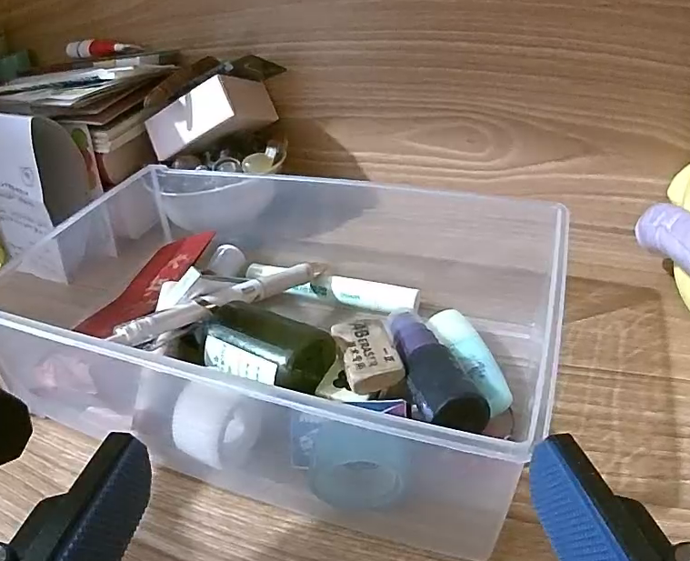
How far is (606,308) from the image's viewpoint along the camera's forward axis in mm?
312

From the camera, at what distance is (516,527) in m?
0.199

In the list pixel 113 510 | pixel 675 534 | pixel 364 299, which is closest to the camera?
pixel 113 510

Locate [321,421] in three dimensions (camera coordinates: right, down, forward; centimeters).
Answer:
(-0.7, 4.3, 16.6)

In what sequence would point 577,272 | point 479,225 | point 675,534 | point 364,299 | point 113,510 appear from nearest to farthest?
point 113,510 → point 675,534 → point 479,225 → point 364,299 → point 577,272

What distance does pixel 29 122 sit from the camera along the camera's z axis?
0.313 meters

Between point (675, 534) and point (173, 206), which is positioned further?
point (173, 206)

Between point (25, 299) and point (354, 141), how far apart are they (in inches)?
10.41

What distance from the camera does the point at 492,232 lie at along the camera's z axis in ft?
0.925

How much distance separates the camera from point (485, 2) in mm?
335

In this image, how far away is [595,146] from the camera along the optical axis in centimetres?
35.9

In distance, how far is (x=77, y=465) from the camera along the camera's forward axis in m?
0.239

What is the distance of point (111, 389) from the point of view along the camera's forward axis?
0.209 m

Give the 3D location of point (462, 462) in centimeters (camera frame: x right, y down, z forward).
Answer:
(3.4, 5.3, 15.5)

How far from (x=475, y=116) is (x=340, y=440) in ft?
0.933

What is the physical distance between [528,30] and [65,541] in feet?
1.224

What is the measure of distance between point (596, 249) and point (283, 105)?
25.9 centimetres

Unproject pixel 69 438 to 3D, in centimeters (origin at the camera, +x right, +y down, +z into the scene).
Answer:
(-14.0, 8.0, 25.4)

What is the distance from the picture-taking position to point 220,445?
0.664ft

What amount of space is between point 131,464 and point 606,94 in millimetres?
363

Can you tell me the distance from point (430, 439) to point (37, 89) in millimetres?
386

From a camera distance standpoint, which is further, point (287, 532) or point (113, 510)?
point (287, 532)

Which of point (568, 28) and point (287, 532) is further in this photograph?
point (568, 28)
